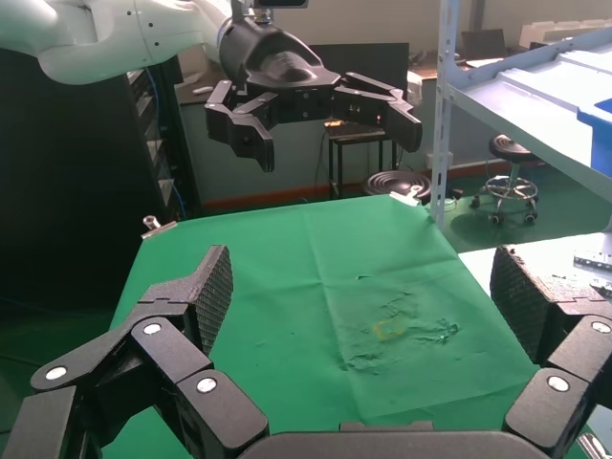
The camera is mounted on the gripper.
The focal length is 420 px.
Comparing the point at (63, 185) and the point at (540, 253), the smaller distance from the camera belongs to the point at (540, 253).
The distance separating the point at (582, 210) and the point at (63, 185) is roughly 2.74 meters.
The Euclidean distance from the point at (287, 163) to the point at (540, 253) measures 1.81 meters.
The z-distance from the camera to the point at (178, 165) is 2.24 meters.
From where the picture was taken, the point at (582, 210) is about 2.42 meters away.
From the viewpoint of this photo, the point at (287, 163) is 2.52 meters away.
